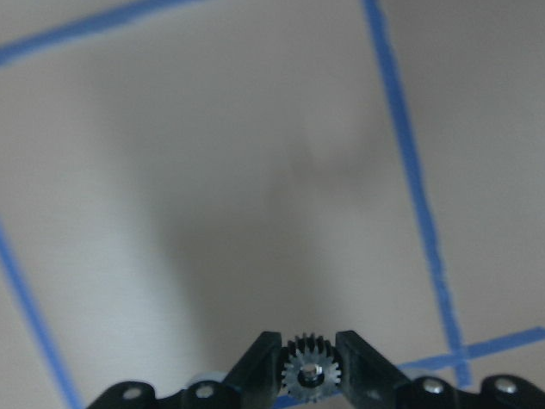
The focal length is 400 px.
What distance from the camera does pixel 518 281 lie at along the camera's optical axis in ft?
0.785

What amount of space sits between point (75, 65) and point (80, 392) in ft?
0.655

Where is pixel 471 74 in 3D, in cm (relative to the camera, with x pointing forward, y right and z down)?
(21.8, 10.9, -7.1)

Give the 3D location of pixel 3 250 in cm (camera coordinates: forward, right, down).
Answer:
(23.9, -16.1, 2.8)

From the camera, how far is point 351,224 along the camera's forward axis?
0.234m

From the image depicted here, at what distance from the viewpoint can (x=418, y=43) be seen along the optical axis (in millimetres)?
216

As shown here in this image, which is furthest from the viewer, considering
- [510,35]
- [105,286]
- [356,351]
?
[105,286]

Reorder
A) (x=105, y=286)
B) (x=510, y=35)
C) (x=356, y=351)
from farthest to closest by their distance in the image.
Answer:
(x=105, y=286), (x=510, y=35), (x=356, y=351)

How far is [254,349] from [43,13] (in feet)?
0.685

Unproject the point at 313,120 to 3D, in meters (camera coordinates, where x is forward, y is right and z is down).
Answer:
(0.223, 0.023, -0.047)

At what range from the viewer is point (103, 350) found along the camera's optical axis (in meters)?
0.250

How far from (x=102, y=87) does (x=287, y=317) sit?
0.170 m

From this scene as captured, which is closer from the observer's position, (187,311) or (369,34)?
(369,34)

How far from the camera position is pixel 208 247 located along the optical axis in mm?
237

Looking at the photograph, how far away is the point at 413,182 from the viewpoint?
0.751 ft

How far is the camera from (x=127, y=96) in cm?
22.2

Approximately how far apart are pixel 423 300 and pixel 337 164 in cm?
9.9

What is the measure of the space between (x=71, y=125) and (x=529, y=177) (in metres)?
0.262

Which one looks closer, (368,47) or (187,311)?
(368,47)

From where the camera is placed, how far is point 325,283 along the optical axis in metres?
0.240

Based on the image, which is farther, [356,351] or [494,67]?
[494,67]

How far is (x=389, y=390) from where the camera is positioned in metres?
0.109

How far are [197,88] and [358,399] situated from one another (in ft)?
0.577
